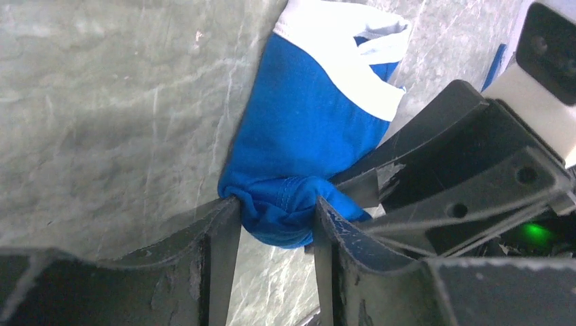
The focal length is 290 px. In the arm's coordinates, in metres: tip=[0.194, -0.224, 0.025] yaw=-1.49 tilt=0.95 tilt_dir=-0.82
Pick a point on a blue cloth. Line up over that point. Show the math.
Blue cloth: pixel (306, 132)
Spot straight below the gripper: (275, 199)
Error right in the image ≈ 0.022 m
Error up in the image ≈ 0.031 m
Image right, in the arm's axes = (cos(yaw), sin(yaw)) = (cos(-1.49), sin(-1.49)) = (0.081, -0.997)
Image up, in the arm's axes = (-sin(yaw), cos(yaw)) = (0.997, 0.081)
Move = error right × image right + error up × image up = 0.022 × (0.081, -0.997) + 0.031 × (0.997, 0.081) = (0.033, -0.019) m
Target = tip + move = (0.194, -0.224) + (0.033, -0.019) = (0.227, -0.243) m
Length of the move = √(0.033² + (-0.019)²) = 0.038 m
Lined up before the move (within 0.02 m)? 0.038 ≥ 0.02, so no
